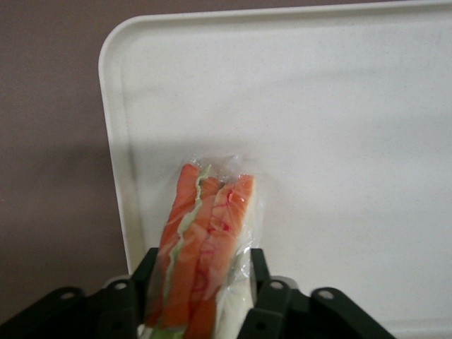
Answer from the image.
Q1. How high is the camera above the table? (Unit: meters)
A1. It's 0.204m up.

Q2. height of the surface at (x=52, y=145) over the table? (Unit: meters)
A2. It's 0.000m up.

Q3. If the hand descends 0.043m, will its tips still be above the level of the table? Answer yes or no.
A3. yes

